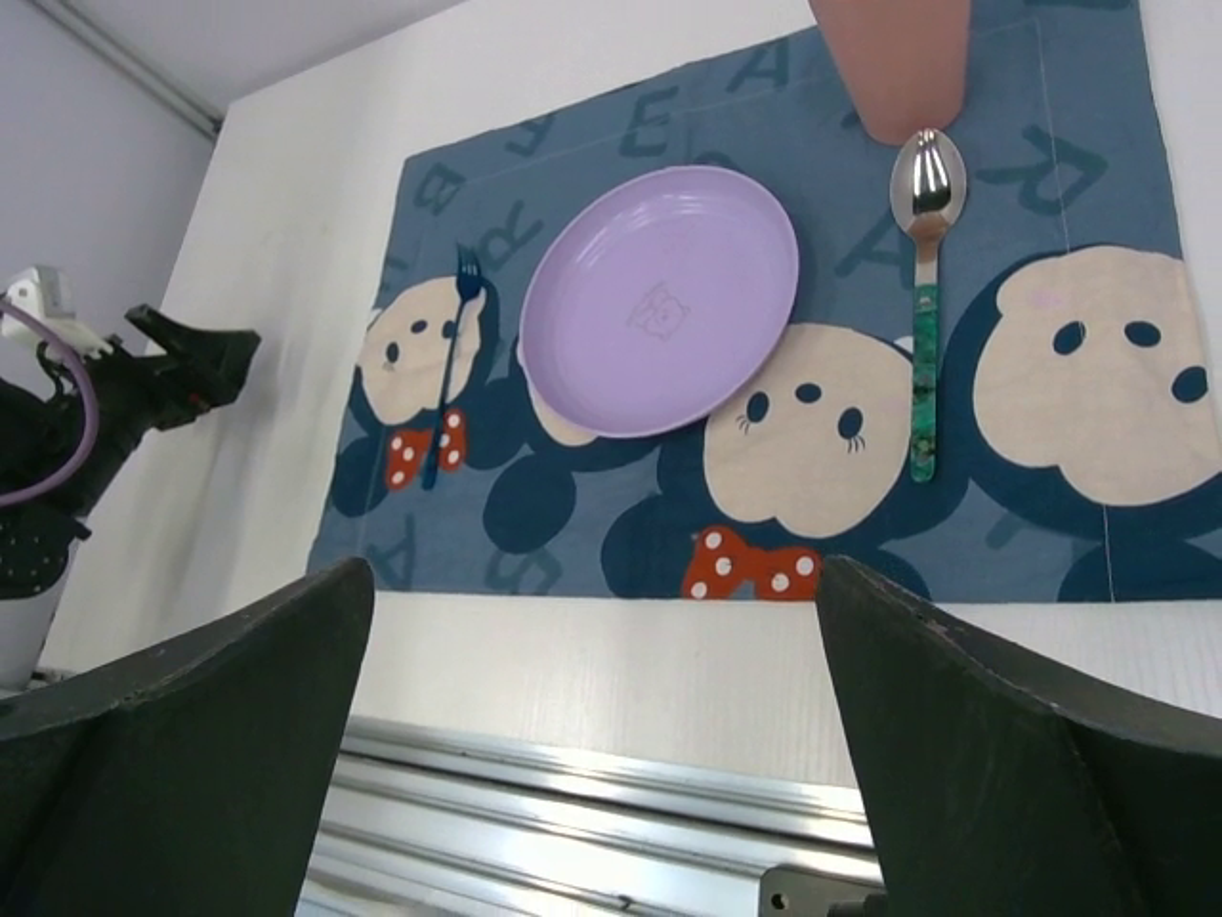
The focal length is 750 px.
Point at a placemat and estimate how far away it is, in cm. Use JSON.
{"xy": [1079, 453], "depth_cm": 36.2}
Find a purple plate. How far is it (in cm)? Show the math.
Position in the image: (659, 297)
Edge pixels: (551, 408), (769, 191)
Apparent span = sqrt((769 - 551)^2 + (408 - 191)^2) = 308 px
True span ≈ 19.8 cm
Depth = focal length * true span / apparent span = 750 * 19.8 / 308 = 48.2 cm
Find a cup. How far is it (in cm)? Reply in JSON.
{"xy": [898, 48], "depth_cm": 40.0}
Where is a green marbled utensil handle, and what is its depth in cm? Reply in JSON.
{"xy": [923, 453], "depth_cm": 39.4}
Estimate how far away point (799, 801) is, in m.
0.375
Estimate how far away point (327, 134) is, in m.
0.808
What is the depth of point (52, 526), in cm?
51.6
